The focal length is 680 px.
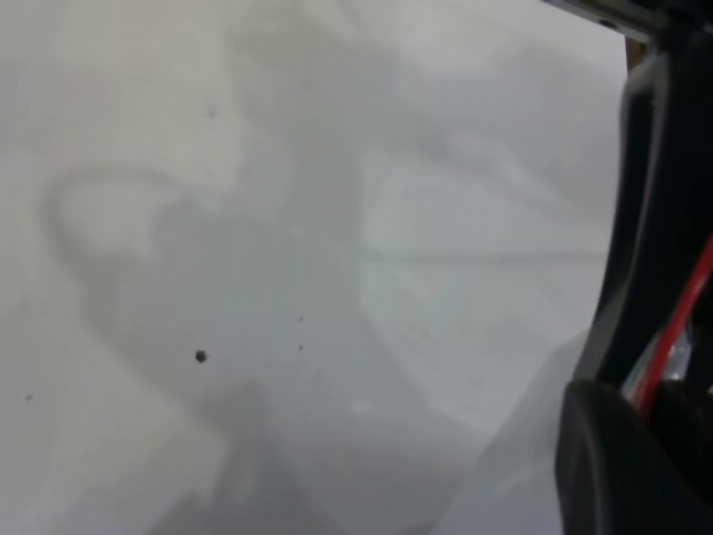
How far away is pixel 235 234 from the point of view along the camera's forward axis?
0.295 meters

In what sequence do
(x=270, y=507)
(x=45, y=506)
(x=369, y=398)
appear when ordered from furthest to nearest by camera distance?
(x=369, y=398) → (x=270, y=507) → (x=45, y=506)

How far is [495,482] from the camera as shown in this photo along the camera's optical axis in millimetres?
327

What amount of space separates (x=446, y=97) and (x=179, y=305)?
0.220m

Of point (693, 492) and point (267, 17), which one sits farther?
point (267, 17)

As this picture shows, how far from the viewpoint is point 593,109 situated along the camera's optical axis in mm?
496

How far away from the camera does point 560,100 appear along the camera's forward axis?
0.477 m

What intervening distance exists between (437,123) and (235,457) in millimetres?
228

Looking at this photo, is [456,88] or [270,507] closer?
[270,507]

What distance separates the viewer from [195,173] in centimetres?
29.5

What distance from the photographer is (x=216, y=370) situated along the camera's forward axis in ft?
0.874

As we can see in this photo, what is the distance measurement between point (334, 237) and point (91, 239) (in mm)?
111

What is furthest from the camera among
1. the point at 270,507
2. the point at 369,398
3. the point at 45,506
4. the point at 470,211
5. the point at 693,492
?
the point at 470,211

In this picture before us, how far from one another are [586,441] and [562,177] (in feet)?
1.191

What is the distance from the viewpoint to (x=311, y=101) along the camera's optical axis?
0.347 meters

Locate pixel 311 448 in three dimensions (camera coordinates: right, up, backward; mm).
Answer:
(-22, -71, -279)

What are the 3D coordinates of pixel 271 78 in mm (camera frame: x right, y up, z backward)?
(-46, 97, -338)

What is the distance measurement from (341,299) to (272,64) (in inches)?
4.88

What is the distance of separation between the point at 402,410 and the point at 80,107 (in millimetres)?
188

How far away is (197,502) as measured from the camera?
0.244m

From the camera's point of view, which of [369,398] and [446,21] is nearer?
[369,398]

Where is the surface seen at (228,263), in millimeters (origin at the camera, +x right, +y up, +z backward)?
(-57, 5, -288)

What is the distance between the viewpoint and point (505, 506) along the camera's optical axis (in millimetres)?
325
